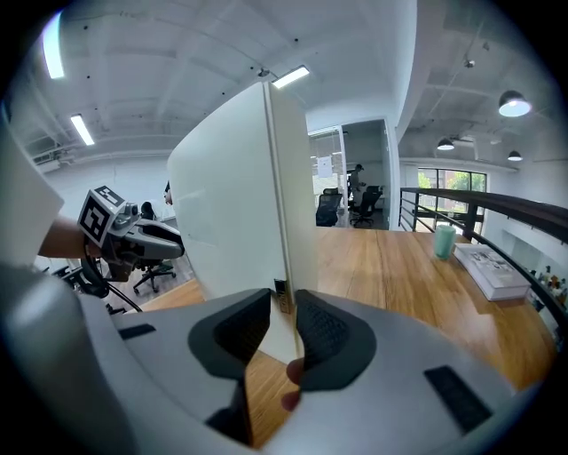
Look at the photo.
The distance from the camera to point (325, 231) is 73.9 centimetres.
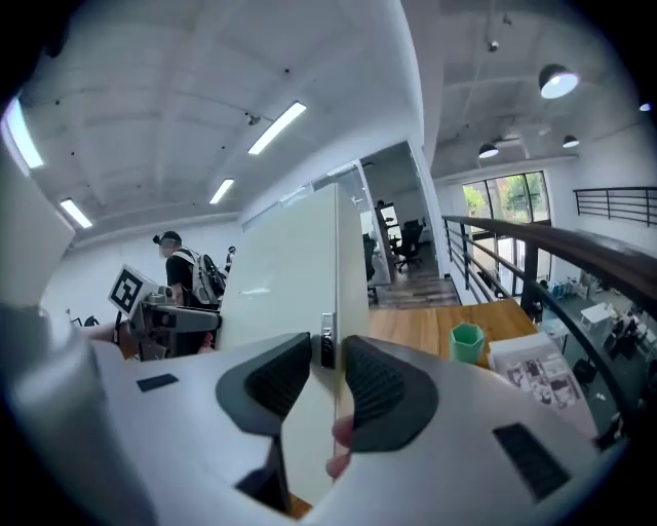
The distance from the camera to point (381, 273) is 285.8 centimetres.
